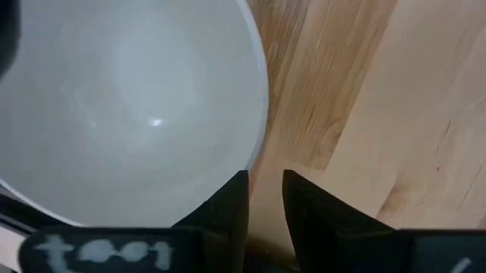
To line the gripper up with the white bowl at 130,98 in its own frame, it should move 9.4 centimetres left and 2.2 centimetres up.
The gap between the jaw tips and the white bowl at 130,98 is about 12.6 centimetres.
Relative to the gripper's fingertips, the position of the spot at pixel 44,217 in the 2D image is lower.
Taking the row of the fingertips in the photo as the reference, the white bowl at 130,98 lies above it.
